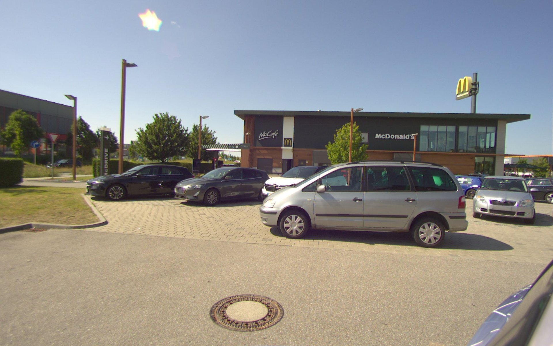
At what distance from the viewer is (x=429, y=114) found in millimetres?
39570

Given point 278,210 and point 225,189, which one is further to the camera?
point 225,189

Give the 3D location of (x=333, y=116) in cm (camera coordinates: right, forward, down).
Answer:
(911, 4302, -769)

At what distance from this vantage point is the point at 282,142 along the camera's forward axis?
44150 mm

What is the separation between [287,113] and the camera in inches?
1659

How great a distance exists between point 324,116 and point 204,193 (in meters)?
35.4

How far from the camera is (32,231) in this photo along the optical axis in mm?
6079

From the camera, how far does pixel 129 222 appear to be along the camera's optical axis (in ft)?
23.7

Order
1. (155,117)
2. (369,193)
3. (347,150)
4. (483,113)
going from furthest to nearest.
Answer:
1. (483,113)
2. (155,117)
3. (347,150)
4. (369,193)

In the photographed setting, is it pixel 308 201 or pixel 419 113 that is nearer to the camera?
pixel 308 201

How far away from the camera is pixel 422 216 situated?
6189 millimetres

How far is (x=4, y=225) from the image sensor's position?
20.8 ft

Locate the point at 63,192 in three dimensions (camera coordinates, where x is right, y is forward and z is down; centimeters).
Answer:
(-918, 1253, 95)

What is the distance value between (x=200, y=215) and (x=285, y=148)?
3616cm

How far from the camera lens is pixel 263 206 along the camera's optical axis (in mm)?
6521

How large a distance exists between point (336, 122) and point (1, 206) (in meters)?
39.6

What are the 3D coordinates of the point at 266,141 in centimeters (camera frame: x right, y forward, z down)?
(-95, 4443, -418)

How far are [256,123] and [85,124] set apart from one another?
37.6 meters

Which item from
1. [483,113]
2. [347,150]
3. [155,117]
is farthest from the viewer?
[483,113]

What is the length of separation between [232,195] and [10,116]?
50712 millimetres

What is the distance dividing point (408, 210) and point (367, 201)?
33.0 inches

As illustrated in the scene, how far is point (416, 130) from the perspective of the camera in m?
41.5

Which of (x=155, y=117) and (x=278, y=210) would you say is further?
(x=155, y=117)
